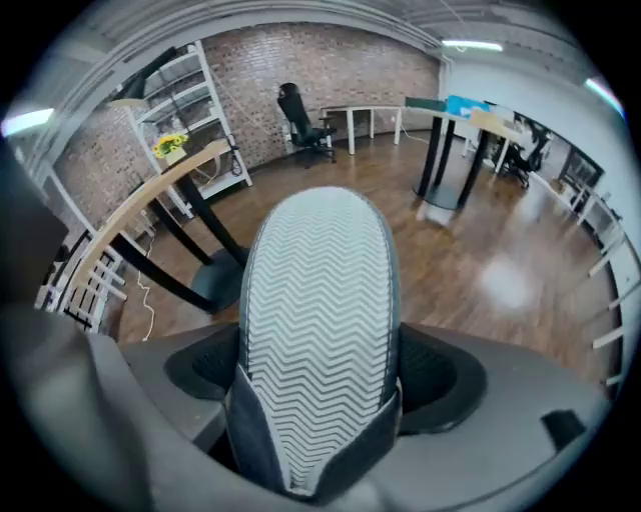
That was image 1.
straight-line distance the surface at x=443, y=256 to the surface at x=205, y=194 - 2.80 m
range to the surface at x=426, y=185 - 1.26 m
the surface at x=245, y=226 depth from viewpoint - 1.43 m
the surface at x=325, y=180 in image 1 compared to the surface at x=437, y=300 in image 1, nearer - The surface at x=437, y=300 in image 1
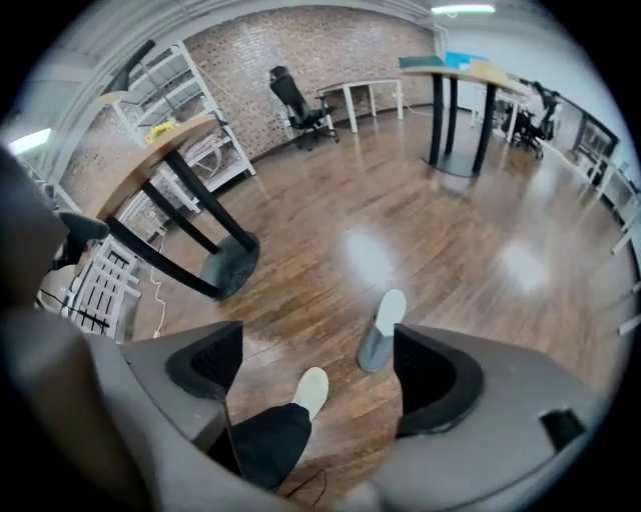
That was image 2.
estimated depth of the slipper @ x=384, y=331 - 0.55 m
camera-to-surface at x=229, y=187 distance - 1.97 m
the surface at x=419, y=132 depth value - 1.59 m
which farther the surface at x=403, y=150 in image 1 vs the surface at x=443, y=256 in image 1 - The surface at x=403, y=150 in image 1
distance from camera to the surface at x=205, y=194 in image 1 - 1.79 m
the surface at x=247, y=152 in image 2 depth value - 2.24 m
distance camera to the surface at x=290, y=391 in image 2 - 0.52 m
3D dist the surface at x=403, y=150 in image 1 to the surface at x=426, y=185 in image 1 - 1.67 m
